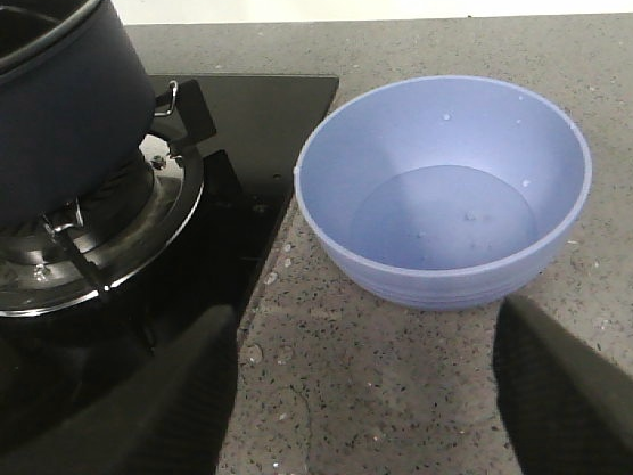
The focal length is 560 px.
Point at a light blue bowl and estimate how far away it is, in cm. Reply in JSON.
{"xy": [444, 185], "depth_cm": 34.3}
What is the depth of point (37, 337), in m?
0.321
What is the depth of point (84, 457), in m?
0.064
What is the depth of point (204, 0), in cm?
57.6
